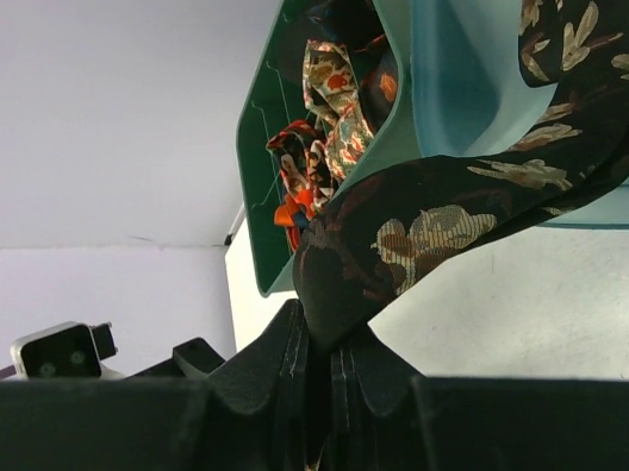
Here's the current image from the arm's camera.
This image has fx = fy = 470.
Comparing how far point (490, 221) and point (172, 288) are from the camera, the nearer is point (490, 221).
Between point (537, 73) and point (203, 369), the one more in the foreground is point (537, 73).
Between point (627, 239) and point (257, 343), the one that comes first in depth is point (257, 343).
The distance between the lens and point (487, 193) is 12 centimeters.
